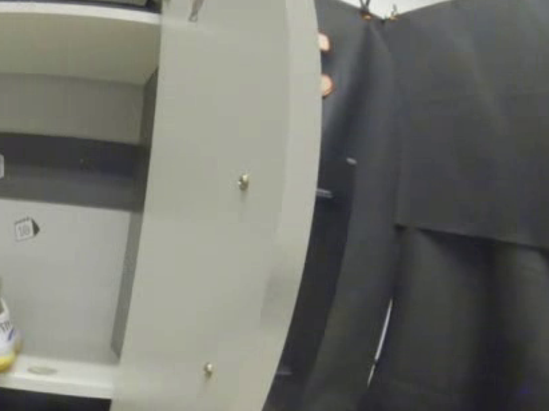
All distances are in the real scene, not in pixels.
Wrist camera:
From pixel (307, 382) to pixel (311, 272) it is 340 mm.
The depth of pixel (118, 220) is 638 mm.
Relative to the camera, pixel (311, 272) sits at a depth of 1091 mm.
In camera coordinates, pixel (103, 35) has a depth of 441 mm.
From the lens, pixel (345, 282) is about 1125 mm away.
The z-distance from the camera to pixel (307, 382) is 1102 mm.
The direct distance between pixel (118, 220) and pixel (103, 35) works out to 334 mm.
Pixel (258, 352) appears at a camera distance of 163 mm.
